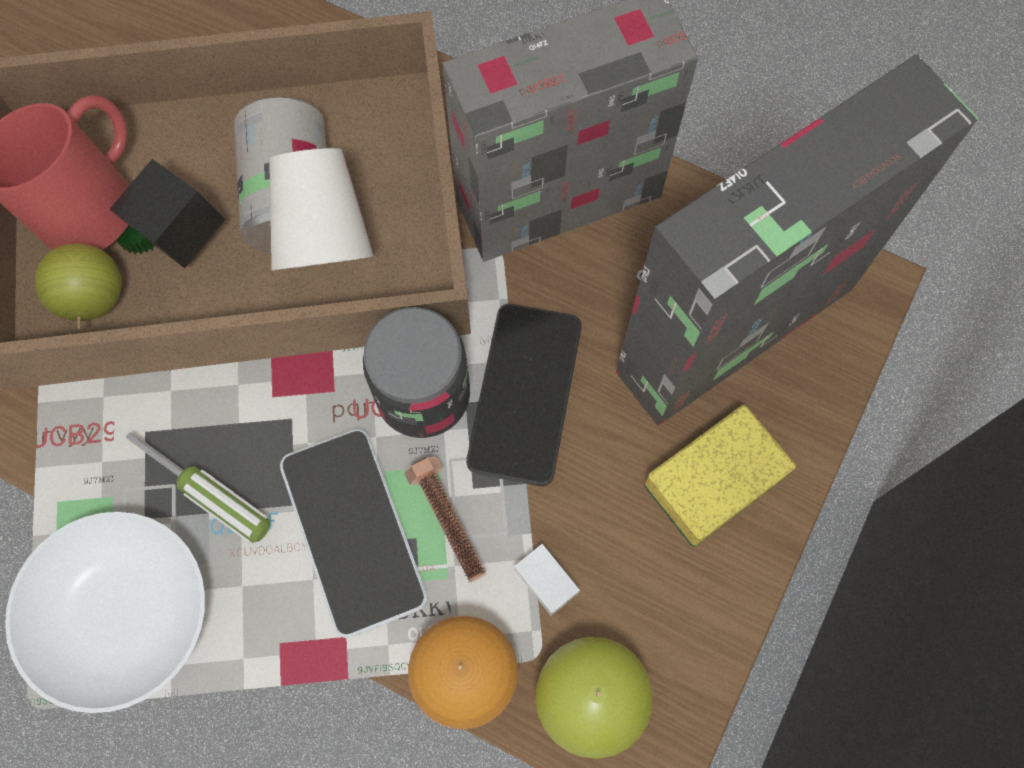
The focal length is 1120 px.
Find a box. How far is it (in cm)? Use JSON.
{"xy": [784, 236], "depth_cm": 65.1}
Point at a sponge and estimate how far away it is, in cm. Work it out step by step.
Pixel: (718, 475)
Opposite edges: (666, 514), (770, 435)
Apparent size = √((770 - 666)² + (514 - 435)²) = 131 px
Real size ≈ 10.0 cm
Depth = focal length × real size / apparent size = 1120 × 10.0 / 131 = 85.5 cm
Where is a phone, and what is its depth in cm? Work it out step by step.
Pixel: (353, 533)
Opposite edges: (318, 442), (384, 623)
Apparent size = √((384 - 318)² + (623 - 442)²) = 193 px
Real size ≈ 15.1 cm
Depth = focal length × real size / apparent size = 1120 × 15.1 / 193 = 87.6 cm
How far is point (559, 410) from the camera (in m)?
0.889
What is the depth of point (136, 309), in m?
0.922
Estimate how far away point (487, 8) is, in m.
1.771
